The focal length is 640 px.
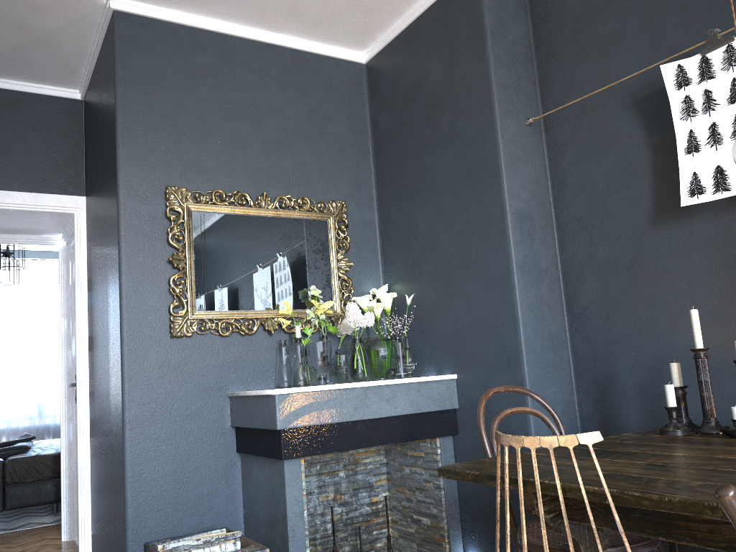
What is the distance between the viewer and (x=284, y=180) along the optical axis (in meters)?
3.61

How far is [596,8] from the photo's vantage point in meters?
2.87

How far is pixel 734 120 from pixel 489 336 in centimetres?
134

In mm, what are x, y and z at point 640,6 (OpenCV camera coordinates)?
(1146, -1180, 2684)

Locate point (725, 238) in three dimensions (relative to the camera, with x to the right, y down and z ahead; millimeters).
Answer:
(1330, -176, 2370)

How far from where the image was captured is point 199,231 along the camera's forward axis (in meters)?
3.28

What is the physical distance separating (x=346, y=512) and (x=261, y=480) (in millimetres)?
667

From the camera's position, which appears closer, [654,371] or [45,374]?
[654,371]

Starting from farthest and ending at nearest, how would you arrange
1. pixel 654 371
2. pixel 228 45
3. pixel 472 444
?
pixel 228 45 > pixel 472 444 > pixel 654 371

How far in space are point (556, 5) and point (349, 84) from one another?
1.35 m

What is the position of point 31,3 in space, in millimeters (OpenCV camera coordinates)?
(-1713, -1436, 3243)

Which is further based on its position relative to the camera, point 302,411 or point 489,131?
point 489,131

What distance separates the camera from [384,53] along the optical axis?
383cm

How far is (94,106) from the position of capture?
3.79 metres

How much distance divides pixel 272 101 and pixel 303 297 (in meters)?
1.14

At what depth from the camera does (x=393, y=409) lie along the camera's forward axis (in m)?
3.03

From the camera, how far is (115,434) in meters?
3.14

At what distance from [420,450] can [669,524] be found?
1.91 meters

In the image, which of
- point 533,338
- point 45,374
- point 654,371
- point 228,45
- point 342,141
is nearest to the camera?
point 654,371

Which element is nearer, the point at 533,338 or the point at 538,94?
the point at 533,338

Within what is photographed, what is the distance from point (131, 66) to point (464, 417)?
246 cm

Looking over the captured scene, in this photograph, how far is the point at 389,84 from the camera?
12.4ft

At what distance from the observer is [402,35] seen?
145 inches
